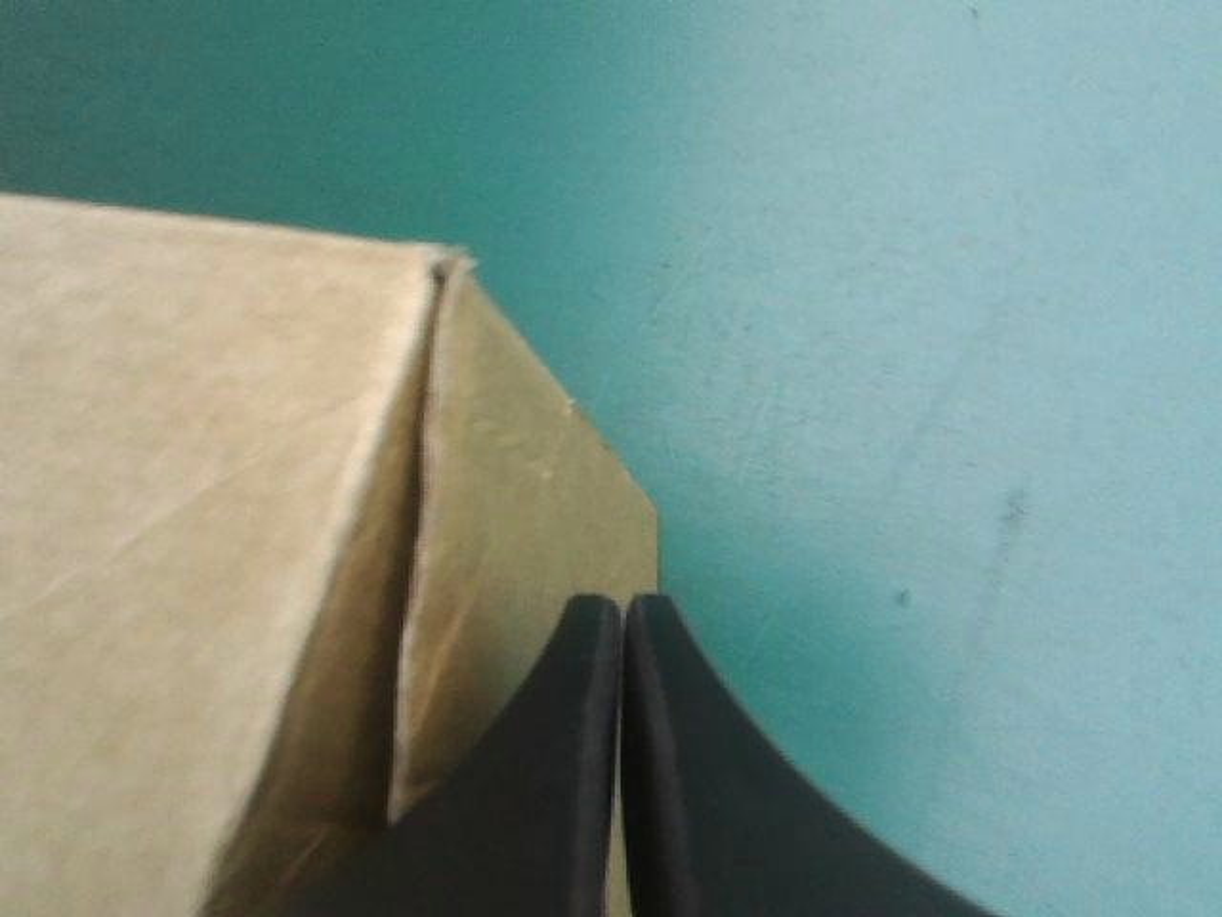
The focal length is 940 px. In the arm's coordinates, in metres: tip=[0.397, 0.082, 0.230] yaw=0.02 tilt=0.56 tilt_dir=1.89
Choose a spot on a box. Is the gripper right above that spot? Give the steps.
Box: at (308, 501)
Where the gripper would land: (708, 617)
Gap right in the image ≈ -0.025 m
Gap up in the image ≈ 0.017 m
Image right, in the arm's axes = (cos(yaw), sin(yaw)) = (cos(0.02), sin(0.02)) = (1.000, 0.020)
Image up, in the arm's axes = (-sin(yaw), cos(yaw)) = (-0.020, 1.000)
Move = gap right × image right + gap up × image up = -0.025 × (1.000, 0.020) + 0.017 × (-0.020, 1.000) = (-0.025, 0.017) m
Goal = tip + move = (0.397, 0.082) + (-0.025, 0.017) = (0.372, 0.099) m
Length of the move = √((-0.025)² + 0.017²) = 0.030 m
Lined up (within 0.02 m)? 0.030 ≥ 0.02, so no
